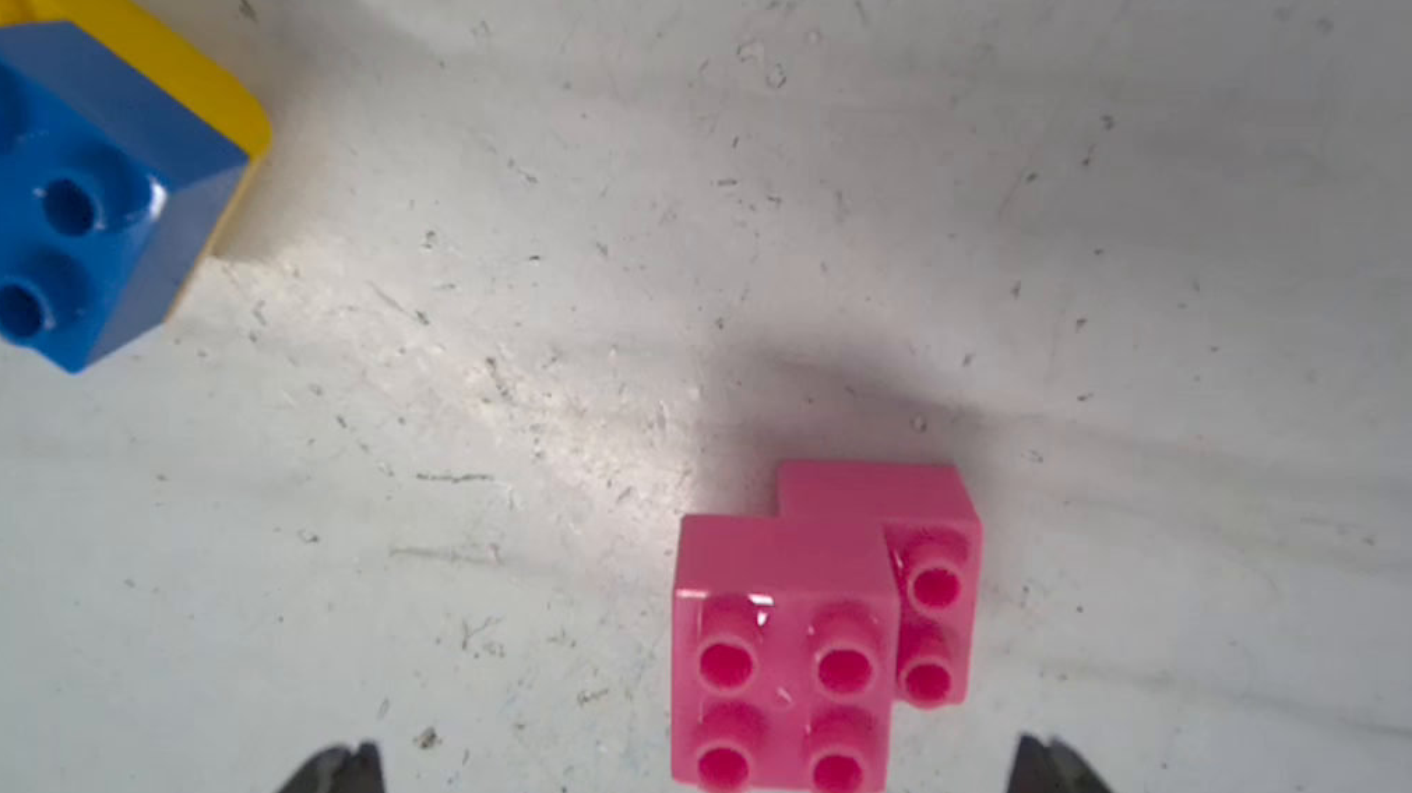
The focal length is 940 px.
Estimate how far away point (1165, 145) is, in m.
0.150
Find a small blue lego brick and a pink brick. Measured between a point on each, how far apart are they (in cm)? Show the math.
Small blue lego brick: pixel (64, 187), depth: about 12.0 cm
Pink brick: pixel (781, 584), depth: about 13.1 cm
Offset across the image: about 10.5 cm
Depth offset = 13.1 - 12.0 = 1.1 cm
Total distance = sqrt(offset across the image^2 + depth offset^2) = sqrt(10.5^2 + 1.1^2) = 10.6 cm
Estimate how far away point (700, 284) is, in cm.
15.9
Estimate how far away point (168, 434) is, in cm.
17.1
